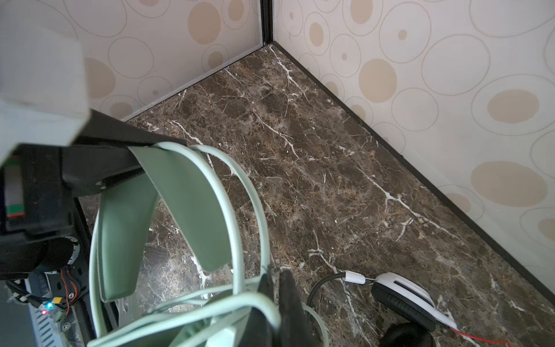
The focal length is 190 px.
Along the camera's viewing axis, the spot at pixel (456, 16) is 0.322 meters out.
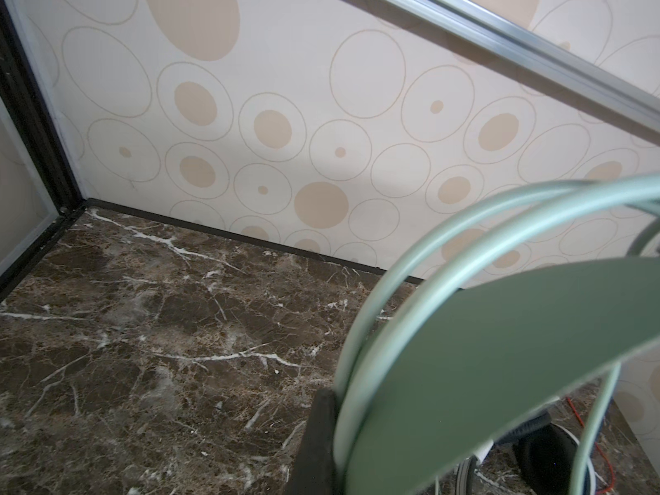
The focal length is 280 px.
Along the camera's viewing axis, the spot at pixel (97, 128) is 0.439 meters out.
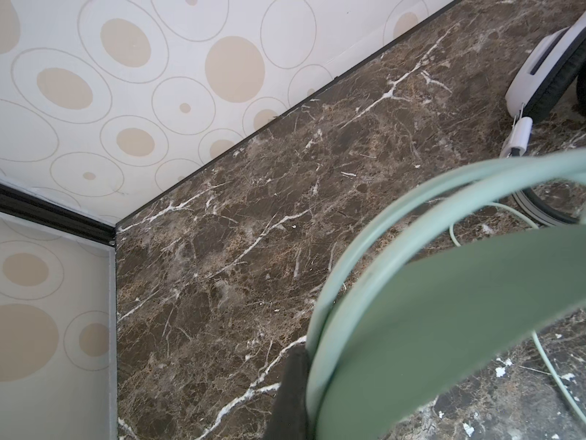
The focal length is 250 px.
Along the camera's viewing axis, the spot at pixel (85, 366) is 0.455 meters out.
